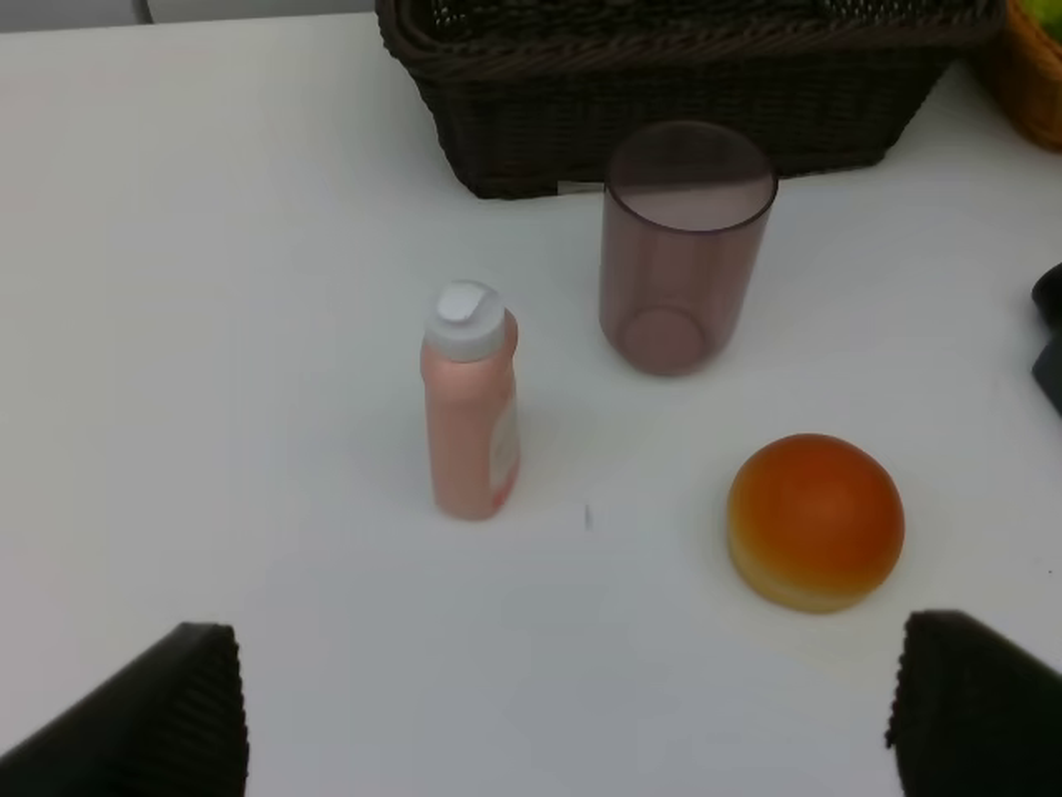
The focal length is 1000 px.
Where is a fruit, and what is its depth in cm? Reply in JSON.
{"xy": [817, 522], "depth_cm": 36.9}
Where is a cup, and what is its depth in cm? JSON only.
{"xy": [686, 248], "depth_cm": 38.4}
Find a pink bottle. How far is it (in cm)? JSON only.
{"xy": [470, 407], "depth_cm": 35.2}
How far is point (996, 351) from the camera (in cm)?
48.1
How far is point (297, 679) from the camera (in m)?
0.376
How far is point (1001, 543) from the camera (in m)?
0.418
